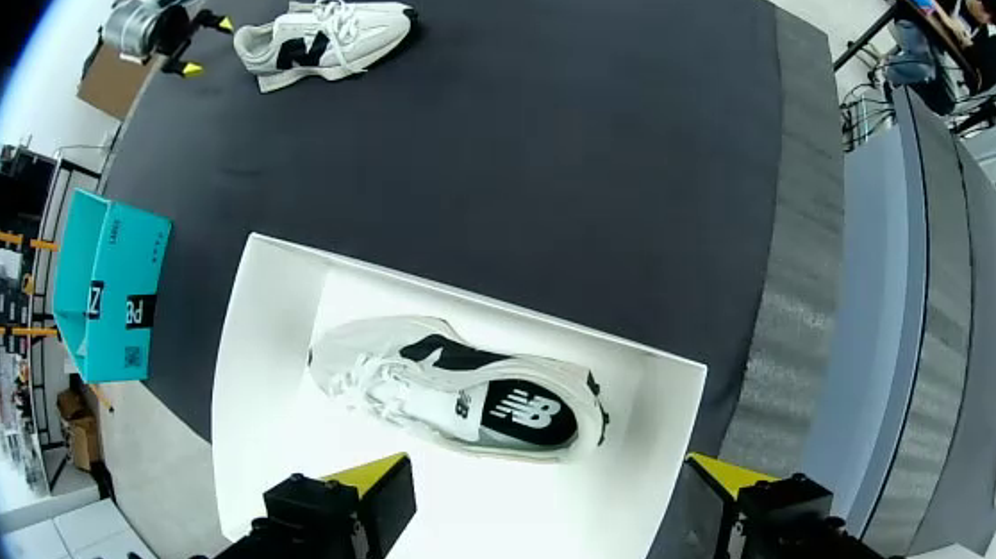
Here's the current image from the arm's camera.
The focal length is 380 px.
(1) How far away from the viewer does the shoe at (404, 370) sit?
Solution: roughly 290mm
(2) Planning a pinch grasp: is the shoe at (404, 370) narrower than the 200mm finger gap?
Solution: yes
